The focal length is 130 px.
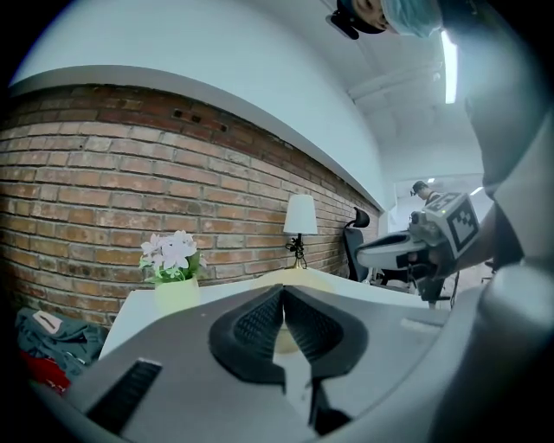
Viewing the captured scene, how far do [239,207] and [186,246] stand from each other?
26.1cm

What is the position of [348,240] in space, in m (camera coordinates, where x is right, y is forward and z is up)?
(0.540, 0.930, -0.154)

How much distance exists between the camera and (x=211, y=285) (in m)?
0.424

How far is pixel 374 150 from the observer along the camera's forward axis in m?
1.752

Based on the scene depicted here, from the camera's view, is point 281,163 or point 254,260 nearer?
point 254,260

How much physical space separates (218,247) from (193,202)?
18.9 cm

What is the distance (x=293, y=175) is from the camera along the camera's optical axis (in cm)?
71.7

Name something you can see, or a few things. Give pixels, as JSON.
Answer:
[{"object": "box", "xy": [303, 275]}]

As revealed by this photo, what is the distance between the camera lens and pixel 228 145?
0.484 metres

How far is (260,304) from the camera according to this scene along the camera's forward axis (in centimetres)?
7.8

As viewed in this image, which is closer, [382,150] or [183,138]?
[183,138]

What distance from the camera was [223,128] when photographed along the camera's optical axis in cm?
46.3

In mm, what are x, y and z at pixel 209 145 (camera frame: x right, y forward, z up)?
(-265, 436, 293)

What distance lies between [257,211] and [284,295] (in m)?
0.496

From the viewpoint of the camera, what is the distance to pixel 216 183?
0.462 meters

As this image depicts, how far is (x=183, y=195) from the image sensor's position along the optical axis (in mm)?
388

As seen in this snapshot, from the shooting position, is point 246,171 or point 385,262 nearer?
point 385,262

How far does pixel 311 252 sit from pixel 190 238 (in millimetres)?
694
